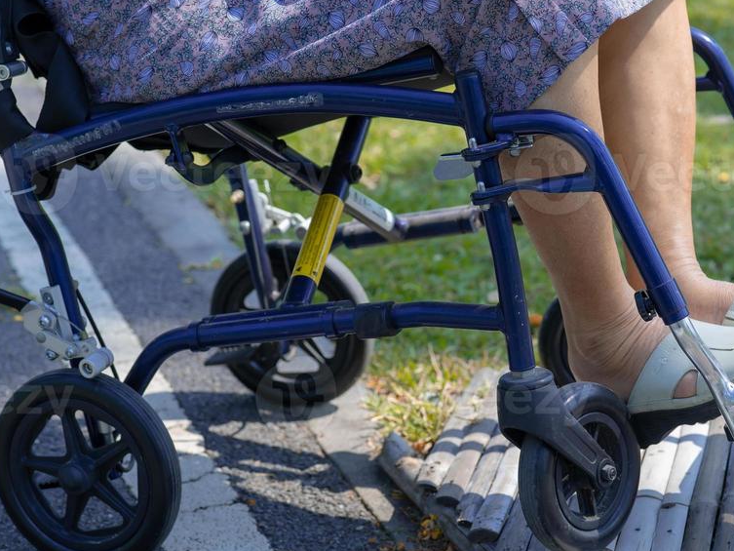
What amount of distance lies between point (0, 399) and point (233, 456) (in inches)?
22.0

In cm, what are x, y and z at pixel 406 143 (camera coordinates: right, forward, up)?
(13, 454, 42)

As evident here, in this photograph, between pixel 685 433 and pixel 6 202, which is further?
pixel 6 202

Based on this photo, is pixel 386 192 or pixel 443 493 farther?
pixel 386 192

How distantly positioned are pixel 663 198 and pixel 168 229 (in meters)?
1.98

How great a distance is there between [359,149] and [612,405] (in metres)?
0.64

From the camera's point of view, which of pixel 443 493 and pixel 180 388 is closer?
pixel 443 493

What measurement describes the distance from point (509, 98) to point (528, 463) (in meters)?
0.52

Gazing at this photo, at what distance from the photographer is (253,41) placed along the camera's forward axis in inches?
83.8

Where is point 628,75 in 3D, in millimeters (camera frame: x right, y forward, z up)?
(411, 2232, 314)

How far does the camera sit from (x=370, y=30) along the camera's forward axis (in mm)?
2059

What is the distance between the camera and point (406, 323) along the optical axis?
2.20 m

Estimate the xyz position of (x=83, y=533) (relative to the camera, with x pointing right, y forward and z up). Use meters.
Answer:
(-0.48, 2.43, -0.43)

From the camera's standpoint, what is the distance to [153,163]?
445 centimetres

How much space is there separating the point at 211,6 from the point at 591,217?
663mm

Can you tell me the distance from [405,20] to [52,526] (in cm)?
106

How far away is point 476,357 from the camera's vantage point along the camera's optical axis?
123 inches

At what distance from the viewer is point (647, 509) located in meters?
2.35

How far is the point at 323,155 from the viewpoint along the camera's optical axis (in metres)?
4.26

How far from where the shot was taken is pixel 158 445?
2283 millimetres

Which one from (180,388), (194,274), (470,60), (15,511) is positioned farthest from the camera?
(194,274)

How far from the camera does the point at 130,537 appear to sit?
237 cm

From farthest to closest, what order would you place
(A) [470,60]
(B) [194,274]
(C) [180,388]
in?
(B) [194,274] > (C) [180,388] > (A) [470,60]
